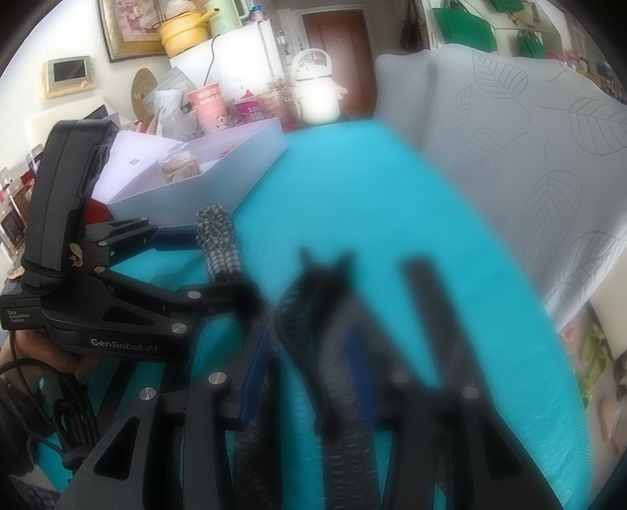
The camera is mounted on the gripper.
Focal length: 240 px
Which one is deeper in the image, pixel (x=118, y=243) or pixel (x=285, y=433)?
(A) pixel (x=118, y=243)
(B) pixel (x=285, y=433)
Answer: A
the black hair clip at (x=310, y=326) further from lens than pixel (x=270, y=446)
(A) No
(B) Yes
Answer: B
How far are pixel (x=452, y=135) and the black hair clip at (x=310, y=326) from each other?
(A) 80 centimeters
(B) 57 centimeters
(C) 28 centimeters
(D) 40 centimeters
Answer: D
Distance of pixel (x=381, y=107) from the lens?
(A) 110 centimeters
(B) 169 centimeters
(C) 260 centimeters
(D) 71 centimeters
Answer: D
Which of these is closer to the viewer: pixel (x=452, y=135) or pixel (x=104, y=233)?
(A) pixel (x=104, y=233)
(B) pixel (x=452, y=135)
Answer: A
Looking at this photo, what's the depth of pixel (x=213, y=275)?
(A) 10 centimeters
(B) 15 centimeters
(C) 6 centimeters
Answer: B
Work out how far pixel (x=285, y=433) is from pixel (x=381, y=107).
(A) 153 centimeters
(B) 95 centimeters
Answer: B
